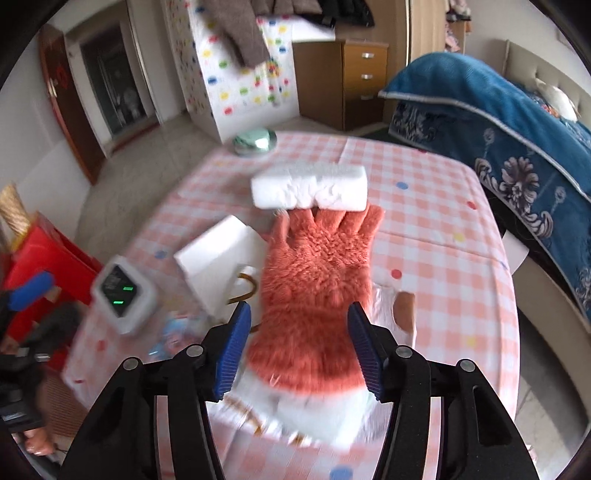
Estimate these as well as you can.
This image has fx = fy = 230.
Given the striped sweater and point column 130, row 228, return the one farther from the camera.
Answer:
This photo doesn't show any striped sweater.
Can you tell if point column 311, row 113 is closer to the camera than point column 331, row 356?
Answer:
Nope.
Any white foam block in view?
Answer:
Yep.
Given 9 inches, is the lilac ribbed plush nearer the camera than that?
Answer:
I'd need a view that shows the lilac ribbed plush, and this one doesn't.
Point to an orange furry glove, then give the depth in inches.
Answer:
column 318, row 288, 6.1 inches
